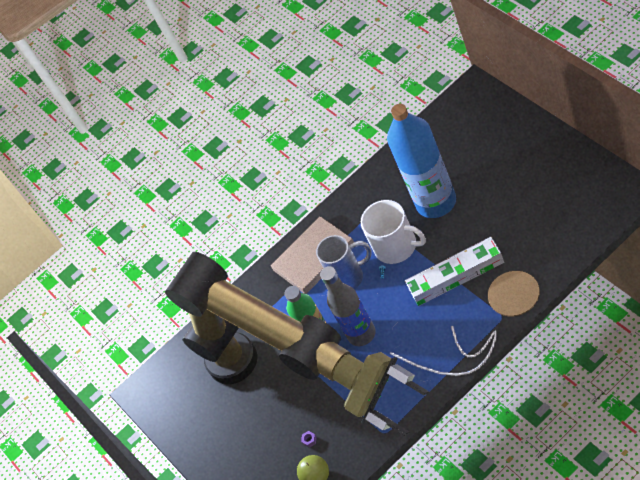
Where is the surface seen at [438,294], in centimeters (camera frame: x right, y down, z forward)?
(23.8, 10.9, 275.3)

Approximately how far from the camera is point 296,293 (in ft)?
8.720

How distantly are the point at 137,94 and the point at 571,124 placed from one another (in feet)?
5.805

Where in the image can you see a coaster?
(513, 293)

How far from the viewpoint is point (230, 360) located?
2760mm

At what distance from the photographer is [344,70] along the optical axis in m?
4.052

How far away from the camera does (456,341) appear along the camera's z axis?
2.683 meters

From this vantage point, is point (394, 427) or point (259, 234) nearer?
point (394, 427)

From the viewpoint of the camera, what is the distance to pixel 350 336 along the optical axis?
272.1 centimetres

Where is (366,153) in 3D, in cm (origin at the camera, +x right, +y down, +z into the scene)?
(13.0, -24.3, 385.3)

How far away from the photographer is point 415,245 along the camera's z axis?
2.813 metres

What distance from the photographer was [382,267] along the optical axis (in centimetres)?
282.2

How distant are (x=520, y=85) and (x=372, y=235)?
19.42 inches

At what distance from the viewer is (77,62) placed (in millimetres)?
4424

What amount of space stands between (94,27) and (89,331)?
1.178 m

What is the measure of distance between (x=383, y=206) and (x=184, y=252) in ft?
3.804

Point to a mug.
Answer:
(390, 232)

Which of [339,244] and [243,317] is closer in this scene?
[243,317]
